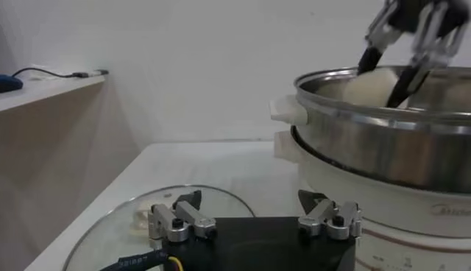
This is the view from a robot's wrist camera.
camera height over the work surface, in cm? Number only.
28.7
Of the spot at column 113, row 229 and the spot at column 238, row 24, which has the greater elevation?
spot at column 238, row 24
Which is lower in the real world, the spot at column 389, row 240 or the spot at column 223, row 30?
spot at column 389, row 240
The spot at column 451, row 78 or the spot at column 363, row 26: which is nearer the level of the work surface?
spot at column 451, row 78
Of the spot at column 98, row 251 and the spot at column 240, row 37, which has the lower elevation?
spot at column 98, row 251
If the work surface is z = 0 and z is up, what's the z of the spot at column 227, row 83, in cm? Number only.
16.7
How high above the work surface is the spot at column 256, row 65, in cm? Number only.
21.2
